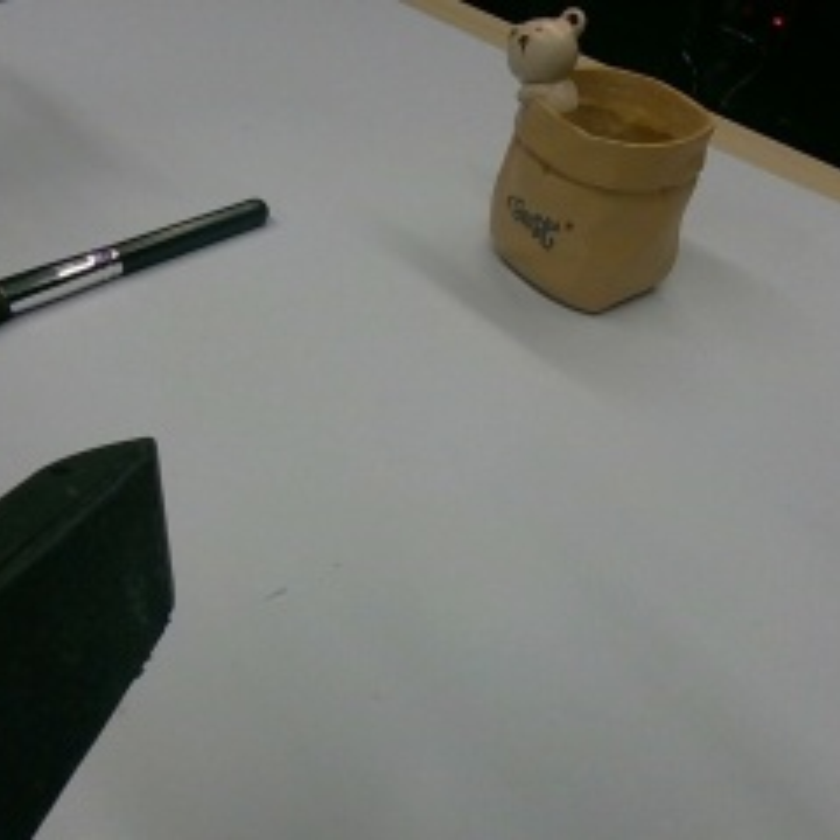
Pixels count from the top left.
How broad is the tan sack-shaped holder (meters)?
To grasp the tan sack-shaped holder, the gripper must open about 0.074 meters.
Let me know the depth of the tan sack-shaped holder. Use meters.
Relative to the camera, the tan sack-shaped holder sits at a depth of 0.280 meters.
